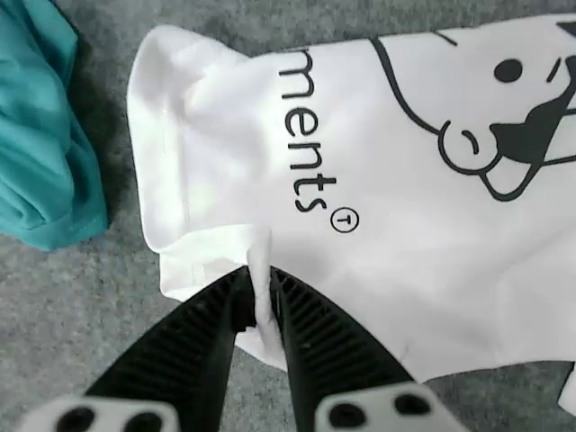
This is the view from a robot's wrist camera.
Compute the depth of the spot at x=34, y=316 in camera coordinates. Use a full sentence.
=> The distance from the camera to the spot at x=34, y=316 is 19.2 centimeters.
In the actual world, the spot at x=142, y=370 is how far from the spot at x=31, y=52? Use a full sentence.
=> The estimated distance from the spot at x=31, y=52 to the spot at x=142, y=370 is 11.4 centimeters.
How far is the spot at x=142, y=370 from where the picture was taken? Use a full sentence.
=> From where the picture was taken, the spot at x=142, y=370 is about 8.7 centimeters away.
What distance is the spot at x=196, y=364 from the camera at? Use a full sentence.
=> In this image, the depth of the spot at x=196, y=364 is roughly 8.9 centimeters.
